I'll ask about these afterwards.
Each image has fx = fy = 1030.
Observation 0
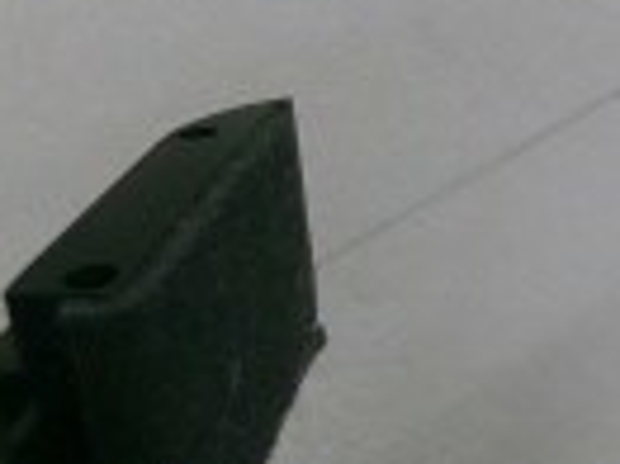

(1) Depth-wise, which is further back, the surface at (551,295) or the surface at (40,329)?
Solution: The surface at (551,295) is more distant.
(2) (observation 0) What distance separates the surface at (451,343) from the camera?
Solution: 15 centimeters, roughly.
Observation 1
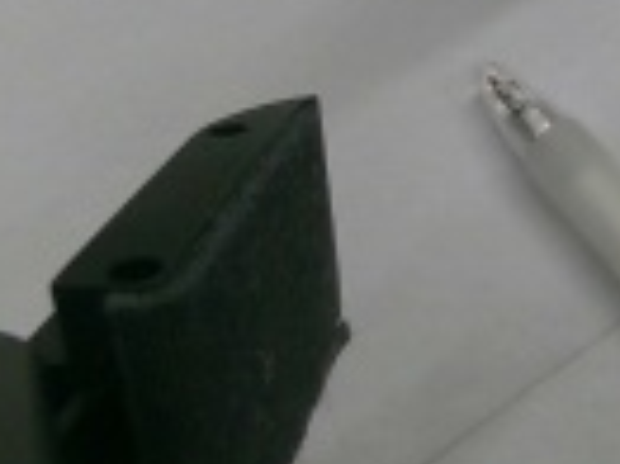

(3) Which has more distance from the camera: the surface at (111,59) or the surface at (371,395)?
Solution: The more distant is the surface at (111,59).
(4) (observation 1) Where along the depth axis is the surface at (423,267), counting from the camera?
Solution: Approximately 15 centimeters.
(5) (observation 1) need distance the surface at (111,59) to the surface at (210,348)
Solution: They're about 10 centimeters apart.
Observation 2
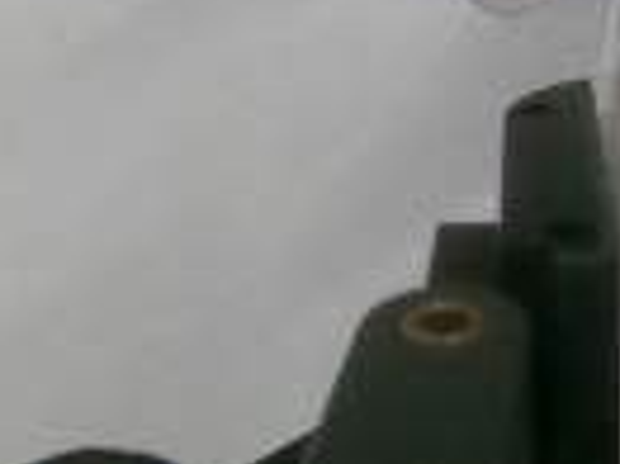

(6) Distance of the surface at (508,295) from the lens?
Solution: Roughly 9 centimeters from the viewpoint.
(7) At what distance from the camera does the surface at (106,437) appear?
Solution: About 17 centimeters.
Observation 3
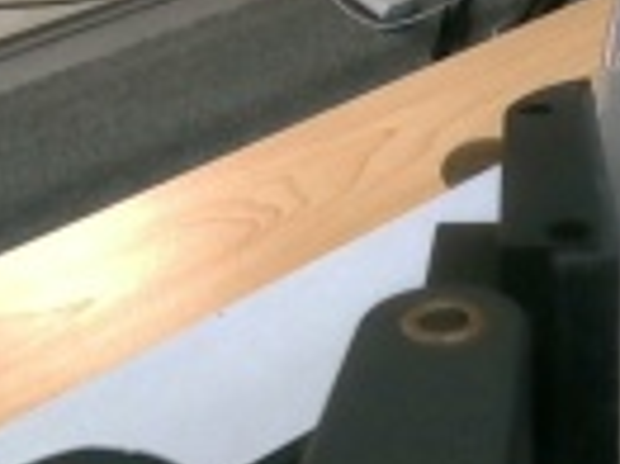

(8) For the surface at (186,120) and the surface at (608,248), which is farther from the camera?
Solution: I think the surface at (186,120).
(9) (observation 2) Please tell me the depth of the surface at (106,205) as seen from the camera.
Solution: The camera is 19 centimeters from the surface at (106,205).
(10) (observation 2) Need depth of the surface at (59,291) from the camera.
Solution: The surface at (59,291) sits about 18 centimeters away.
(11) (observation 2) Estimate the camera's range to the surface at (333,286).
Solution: Looks like 18 centimeters.
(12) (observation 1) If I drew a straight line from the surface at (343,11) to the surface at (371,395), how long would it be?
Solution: Estimated: 6 centimeters.
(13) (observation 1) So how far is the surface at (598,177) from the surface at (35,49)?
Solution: approx 9 centimeters
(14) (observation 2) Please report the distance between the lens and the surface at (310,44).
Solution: I'd say 20 centimeters.
